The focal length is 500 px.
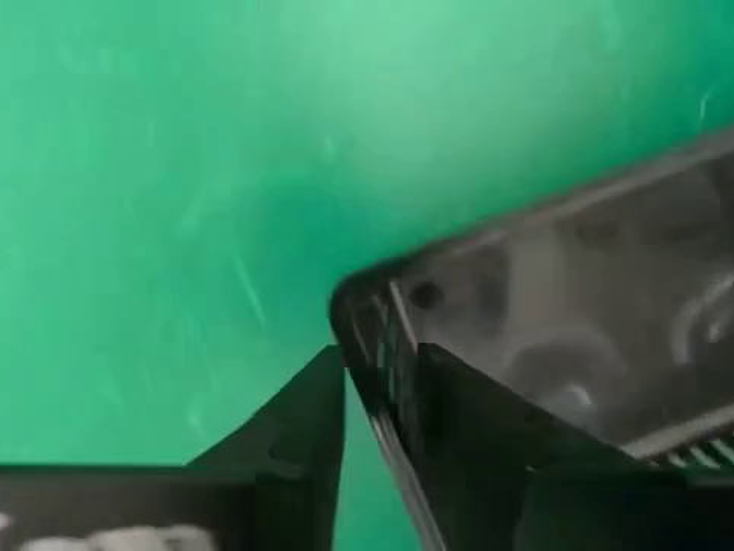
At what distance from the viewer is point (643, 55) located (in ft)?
0.44

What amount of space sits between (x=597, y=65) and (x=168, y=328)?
0.13m

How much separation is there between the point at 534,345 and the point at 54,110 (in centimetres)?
14.4

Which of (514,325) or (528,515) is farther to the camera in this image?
(514,325)

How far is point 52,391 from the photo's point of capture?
0.14 meters

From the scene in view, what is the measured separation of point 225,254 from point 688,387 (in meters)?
0.14

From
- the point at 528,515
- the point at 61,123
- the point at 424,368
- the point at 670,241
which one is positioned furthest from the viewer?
the point at 670,241

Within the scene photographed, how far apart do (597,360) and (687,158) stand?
0.197 feet

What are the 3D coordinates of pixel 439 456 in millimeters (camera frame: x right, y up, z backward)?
(13, -32, -89)

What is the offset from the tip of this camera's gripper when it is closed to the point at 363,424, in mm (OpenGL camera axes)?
(-4, -24, -38)

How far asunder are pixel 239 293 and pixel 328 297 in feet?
0.08

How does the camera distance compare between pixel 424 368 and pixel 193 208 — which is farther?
pixel 193 208

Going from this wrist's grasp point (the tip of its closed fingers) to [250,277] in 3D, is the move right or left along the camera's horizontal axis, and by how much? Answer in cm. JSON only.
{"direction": "left", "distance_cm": 3.5}

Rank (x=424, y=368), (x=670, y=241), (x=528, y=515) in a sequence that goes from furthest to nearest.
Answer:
(x=670, y=241)
(x=424, y=368)
(x=528, y=515)

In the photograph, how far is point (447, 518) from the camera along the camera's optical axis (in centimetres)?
8.7

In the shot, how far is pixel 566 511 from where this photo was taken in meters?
0.05

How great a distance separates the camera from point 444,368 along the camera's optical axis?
92 millimetres

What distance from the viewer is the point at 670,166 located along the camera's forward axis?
5.50 inches

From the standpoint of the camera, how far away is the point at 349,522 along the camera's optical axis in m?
0.15

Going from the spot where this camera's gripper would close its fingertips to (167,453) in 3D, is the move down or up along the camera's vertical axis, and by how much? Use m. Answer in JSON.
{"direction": "down", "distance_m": 0.033}

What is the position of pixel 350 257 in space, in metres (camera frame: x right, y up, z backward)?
(-0.005, 0.005, -0.137)

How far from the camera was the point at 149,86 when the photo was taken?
0.12 m

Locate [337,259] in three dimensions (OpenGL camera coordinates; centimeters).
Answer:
(-0.8, 0.4, -13.6)

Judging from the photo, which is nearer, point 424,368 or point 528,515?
point 528,515

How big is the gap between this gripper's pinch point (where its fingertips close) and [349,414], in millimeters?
42

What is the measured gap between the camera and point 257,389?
141mm

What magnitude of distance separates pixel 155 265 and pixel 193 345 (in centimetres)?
2.5
